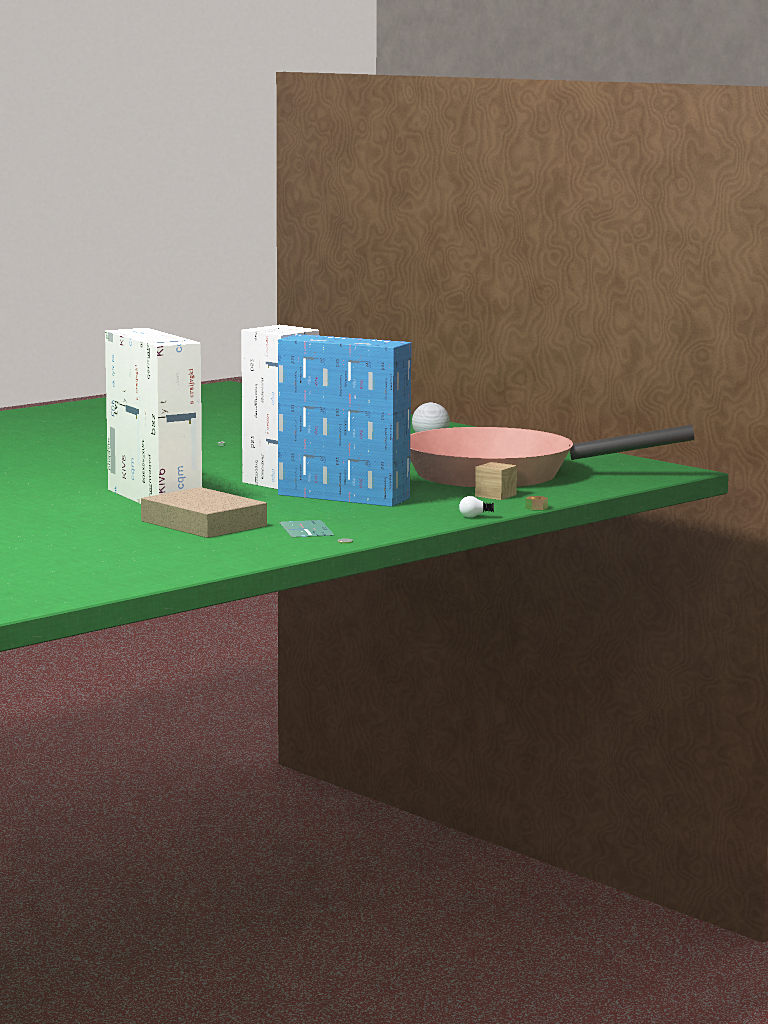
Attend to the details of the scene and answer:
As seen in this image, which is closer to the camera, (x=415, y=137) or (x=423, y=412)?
(x=423, y=412)

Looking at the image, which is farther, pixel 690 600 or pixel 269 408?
pixel 690 600

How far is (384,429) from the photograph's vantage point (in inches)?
113.30

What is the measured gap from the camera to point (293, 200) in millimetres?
3898

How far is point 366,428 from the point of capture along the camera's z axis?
9.476 feet

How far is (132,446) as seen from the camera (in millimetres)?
2903

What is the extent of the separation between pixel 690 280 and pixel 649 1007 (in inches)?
41.39

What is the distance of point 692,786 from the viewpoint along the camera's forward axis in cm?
341.7

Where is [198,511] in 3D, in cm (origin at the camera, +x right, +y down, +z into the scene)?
(-22.6, -0.1, 271.6)

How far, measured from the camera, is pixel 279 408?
2.936 meters

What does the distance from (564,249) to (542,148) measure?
16.1 centimetres

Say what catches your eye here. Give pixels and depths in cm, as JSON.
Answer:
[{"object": "ball", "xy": [430, 417], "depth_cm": 333.0}, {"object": "bulb", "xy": [474, 507], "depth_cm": 282.1}]

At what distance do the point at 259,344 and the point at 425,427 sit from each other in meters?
0.433

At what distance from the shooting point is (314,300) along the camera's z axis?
153.35 inches

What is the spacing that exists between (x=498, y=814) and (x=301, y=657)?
528mm

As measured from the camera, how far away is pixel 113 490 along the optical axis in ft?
9.747

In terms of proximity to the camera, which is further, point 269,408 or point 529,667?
point 529,667

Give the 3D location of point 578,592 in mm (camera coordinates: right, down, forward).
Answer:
(309, 128, 3534)
